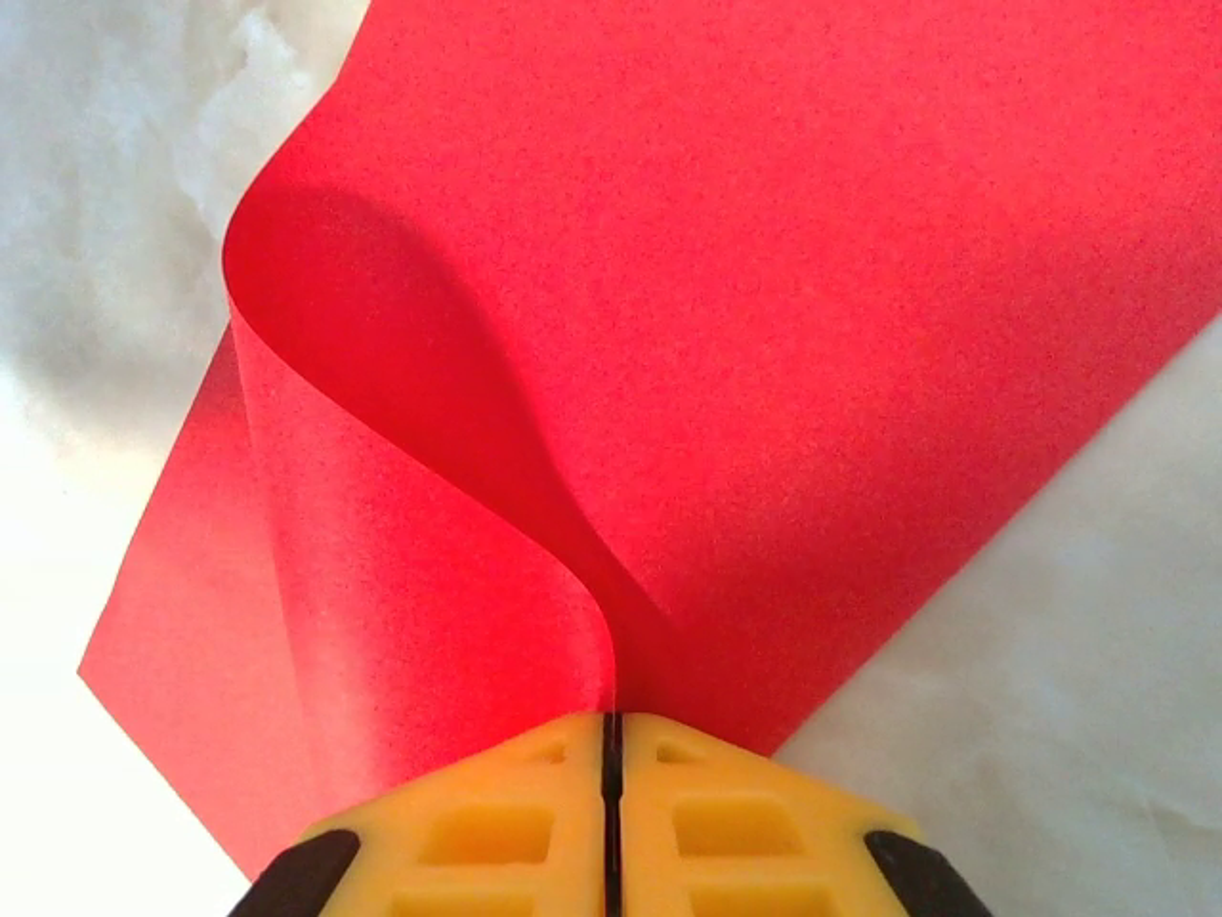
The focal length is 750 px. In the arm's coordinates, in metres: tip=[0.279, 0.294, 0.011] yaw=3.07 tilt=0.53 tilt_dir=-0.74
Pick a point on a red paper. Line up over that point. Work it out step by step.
Red paper: pixel (669, 329)
Going straight down, the gripper lands at: (621, 744)
Gap right in the picture ~ 0.006 m
Gap up in the picture ~ 0.051 m
Picture right, in the arm's axes = (cos(yaw), sin(yaw)) = (cos(3.07), sin(3.07)) = (-0.997, 0.072)
Picture up, in the arm's axes = (-sin(yaw), cos(yaw)) = (-0.072, -0.997)
Move = gap right * picture right + gap up * picture up = 0.006 * (-0.997, 0.072) + 0.051 * (-0.072, -0.997) = (-0.010, -0.050) m
Goal = tip + move = (0.279, 0.294) + (-0.010, -0.050) = (0.269, 0.244) m
Distance to move = sqrt((-0.010)**2 + (-0.050)**2) = 0.051 m
Lined up already (within 0.02 m)? 0.051 >= 0.02, so no
